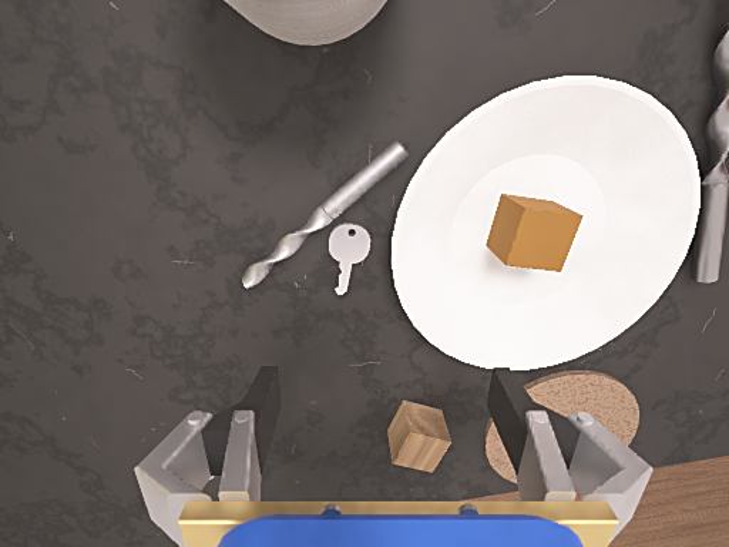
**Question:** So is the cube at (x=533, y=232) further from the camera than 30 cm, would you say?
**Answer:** No.

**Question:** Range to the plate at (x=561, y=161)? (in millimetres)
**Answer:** About 177 mm.

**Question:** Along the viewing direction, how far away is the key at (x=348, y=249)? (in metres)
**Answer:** About 0.191 m.

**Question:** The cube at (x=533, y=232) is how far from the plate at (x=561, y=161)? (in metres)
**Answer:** About 0.043 m.

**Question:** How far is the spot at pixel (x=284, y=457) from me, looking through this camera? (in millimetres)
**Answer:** About 255 mm.

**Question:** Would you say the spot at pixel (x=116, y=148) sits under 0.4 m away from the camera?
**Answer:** Yes.

